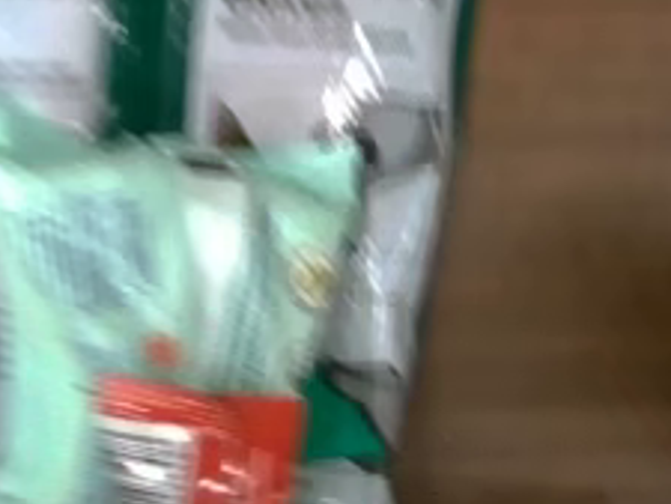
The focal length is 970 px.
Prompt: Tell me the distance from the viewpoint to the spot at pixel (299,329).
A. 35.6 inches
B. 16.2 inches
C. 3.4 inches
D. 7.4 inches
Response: D

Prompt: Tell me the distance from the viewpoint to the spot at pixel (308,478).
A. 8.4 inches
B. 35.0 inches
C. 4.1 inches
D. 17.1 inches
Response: A

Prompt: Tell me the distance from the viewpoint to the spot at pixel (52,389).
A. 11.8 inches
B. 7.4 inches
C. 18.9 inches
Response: B

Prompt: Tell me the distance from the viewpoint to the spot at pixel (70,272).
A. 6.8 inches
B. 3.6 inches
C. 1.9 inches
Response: A

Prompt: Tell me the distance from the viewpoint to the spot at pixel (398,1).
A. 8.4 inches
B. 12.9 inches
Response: A

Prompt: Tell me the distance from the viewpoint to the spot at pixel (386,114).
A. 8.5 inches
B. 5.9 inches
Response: A

